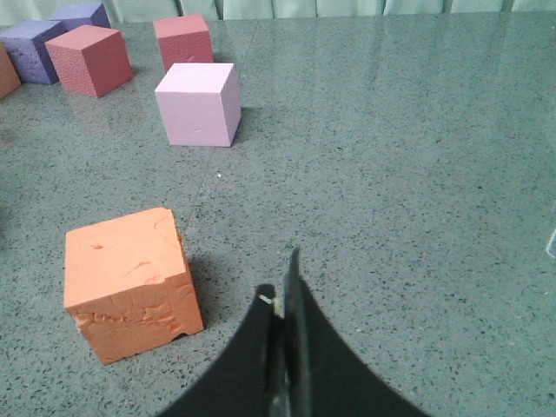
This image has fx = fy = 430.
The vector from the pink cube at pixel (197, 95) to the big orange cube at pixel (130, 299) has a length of 8.5in.
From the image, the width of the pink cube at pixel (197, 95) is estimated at 3.3in.
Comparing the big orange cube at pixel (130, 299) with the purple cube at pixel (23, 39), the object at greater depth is the purple cube.
